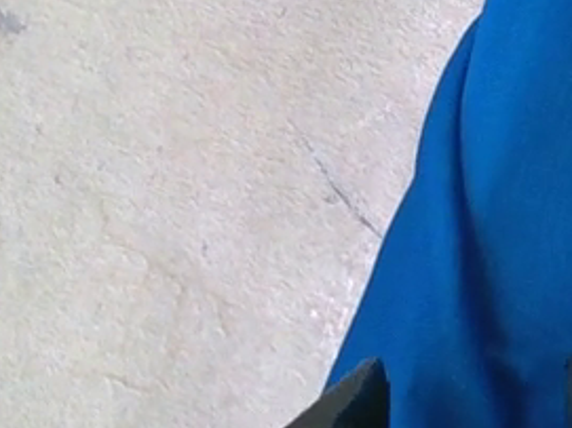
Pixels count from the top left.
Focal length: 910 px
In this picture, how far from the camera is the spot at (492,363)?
~160 mm
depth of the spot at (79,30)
~221 mm
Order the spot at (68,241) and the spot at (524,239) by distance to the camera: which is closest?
the spot at (524,239)
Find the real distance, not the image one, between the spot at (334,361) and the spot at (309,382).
~8 mm
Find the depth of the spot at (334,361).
~191 mm
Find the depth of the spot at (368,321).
~176 mm
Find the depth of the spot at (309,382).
~194 mm
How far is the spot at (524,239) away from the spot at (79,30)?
~115 mm
